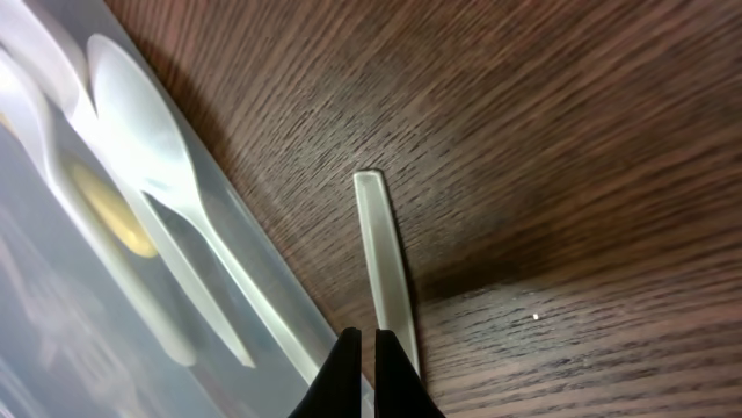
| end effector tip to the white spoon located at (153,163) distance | 8.5 cm |
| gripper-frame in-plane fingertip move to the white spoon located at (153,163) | left by 6.7 cm; up by 3.5 cm |
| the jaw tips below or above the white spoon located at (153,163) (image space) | below |
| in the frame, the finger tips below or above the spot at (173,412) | above |
